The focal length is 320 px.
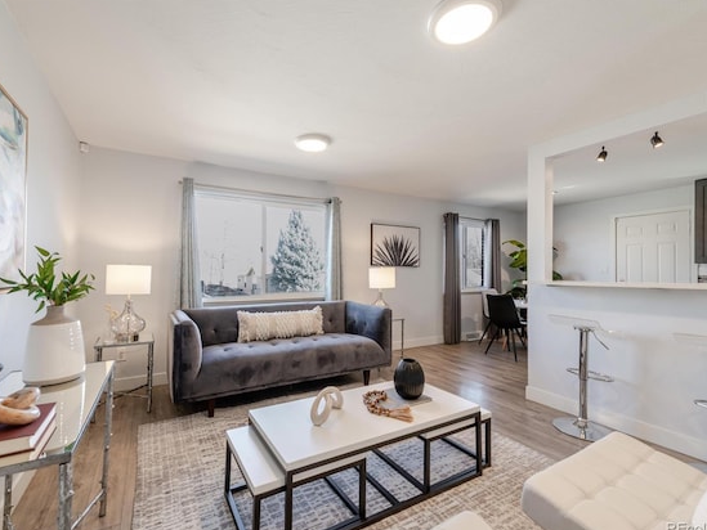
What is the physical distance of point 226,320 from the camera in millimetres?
3170

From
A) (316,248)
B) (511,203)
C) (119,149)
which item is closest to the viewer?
(119,149)

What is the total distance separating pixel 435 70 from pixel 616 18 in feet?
2.69

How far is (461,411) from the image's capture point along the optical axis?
6.00 ft

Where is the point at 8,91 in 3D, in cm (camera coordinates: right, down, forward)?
(-163, -82, 141)

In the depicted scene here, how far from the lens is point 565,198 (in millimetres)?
5542

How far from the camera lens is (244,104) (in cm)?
224

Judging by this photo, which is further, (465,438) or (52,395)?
(465,438)

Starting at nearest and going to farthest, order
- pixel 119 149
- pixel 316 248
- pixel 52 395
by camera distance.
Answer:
pixel 52 395
pixel 119 149
pixel 316 248

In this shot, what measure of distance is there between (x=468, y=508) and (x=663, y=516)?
30.7 inches

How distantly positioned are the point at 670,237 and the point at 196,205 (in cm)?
647

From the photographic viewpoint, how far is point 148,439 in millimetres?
2151

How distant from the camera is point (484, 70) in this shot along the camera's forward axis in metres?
1.91

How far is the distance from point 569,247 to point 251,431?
634cm

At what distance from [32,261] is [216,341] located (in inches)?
64.1

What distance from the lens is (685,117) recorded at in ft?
7.48

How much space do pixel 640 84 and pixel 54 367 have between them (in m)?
3.48

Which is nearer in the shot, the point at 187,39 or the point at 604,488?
the point at 604,488

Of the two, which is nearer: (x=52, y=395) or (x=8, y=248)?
(x=52, y=395)

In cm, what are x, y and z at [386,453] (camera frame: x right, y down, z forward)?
(21, 123, 209)

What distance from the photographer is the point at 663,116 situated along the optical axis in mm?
2357

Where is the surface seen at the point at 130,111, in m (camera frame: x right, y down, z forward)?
(-1.69, -1.16, 2.31)

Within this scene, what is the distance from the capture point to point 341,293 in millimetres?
4255
